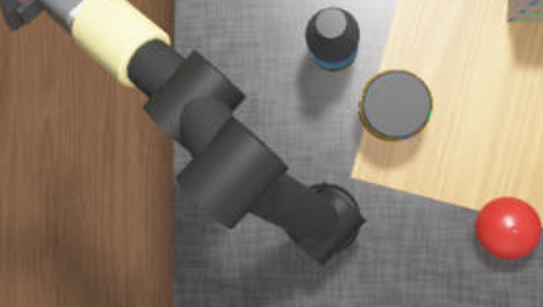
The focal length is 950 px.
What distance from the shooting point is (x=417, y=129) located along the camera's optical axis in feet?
3.581

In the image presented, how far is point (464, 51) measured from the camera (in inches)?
46.74

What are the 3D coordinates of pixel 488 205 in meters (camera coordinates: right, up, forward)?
(0.250, -0.061, 1.142)

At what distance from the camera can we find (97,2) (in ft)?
2.975

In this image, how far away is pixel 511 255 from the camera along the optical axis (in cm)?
112.9

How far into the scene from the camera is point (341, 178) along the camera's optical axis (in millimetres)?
1199

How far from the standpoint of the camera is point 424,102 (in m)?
1.090

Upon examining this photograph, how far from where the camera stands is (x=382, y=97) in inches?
43.06

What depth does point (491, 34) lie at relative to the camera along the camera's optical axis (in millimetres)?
1185

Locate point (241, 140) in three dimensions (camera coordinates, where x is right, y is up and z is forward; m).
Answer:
(-0.025, 0.010, 0.783)

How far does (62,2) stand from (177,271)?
43.0 cm
